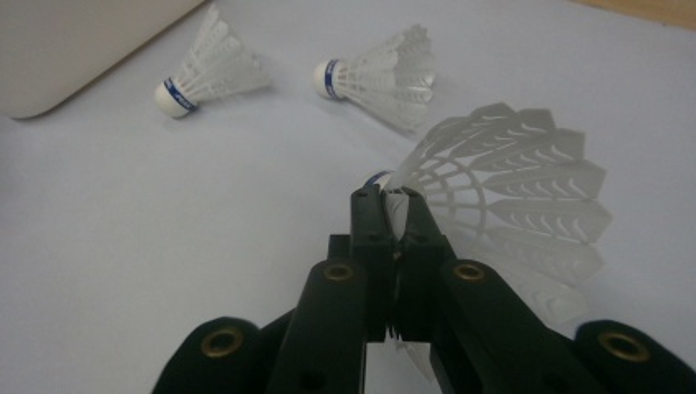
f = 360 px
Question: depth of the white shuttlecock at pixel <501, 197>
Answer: 148 millimetres

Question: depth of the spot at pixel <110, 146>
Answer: 257 millimetres

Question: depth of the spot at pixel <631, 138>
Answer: 218 millimetres

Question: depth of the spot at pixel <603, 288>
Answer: 176 millimetres

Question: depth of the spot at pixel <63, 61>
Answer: 263 millimetres

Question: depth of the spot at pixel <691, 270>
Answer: 176 millimetres

